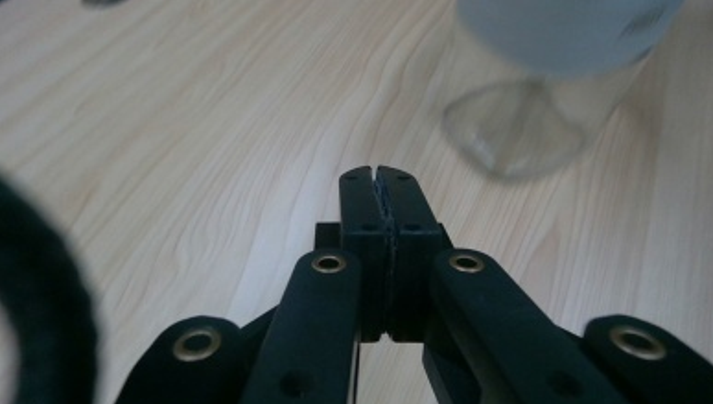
Compute the depth of the blurred container at [516, 131] in camera coordinates. Use cm. Leave out the unit.

23.4

Along the viewing direction, how far away is pixel [179, 41] (cm)? Leave out the unit.

30.0

Can you tell if pixel [467, 296] is more than 10 centimetres away from the camera?

no

How far does pixel [52, 137] lie from the point of view of this shot (cm)? Leave out the unit.

25.0

What's the depth of pixel [129, 168] in this frame (cm)? Leave out the unit.

23.3

Quick sanity check: pixel [164, 261] more than 38 centimetres out from the camera?

no

Which is the more faraway one, pixel [100, 209] or pixel [455, 325]?

pixel [100, 209]

The blurred container at [516, 131] from pixel [52, 137], distance (cm)? Leave out the unit.

28.8

